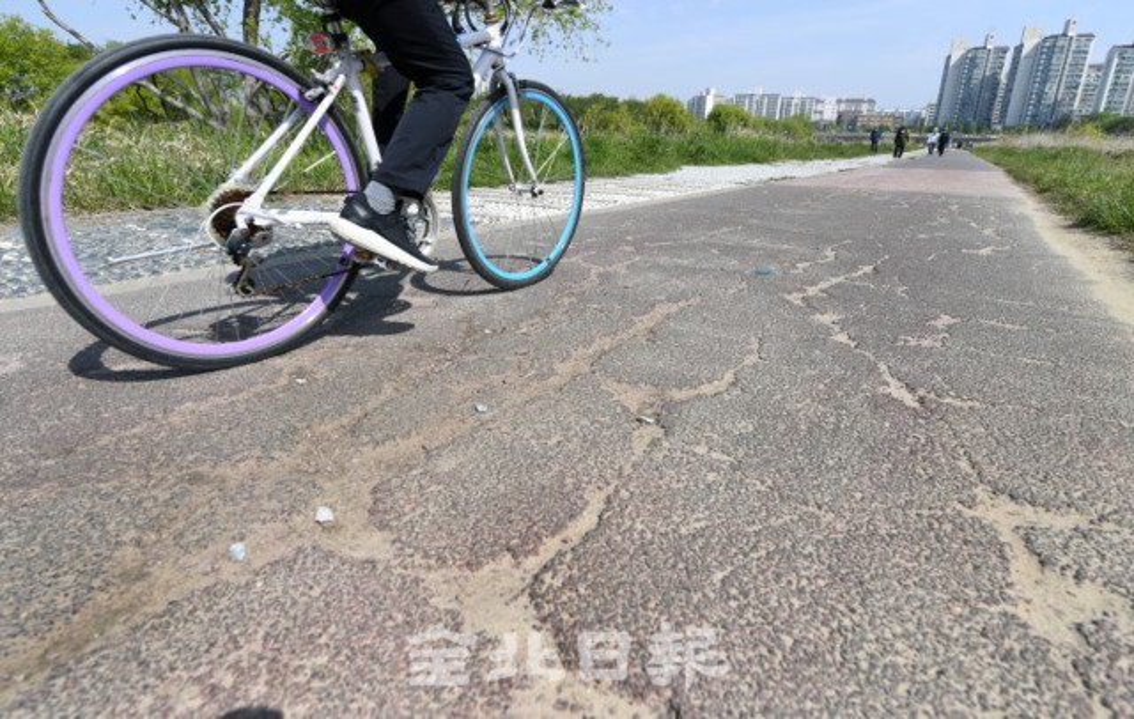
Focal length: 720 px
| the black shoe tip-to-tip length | 0.23 meters. |
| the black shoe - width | 0.11 meters. |
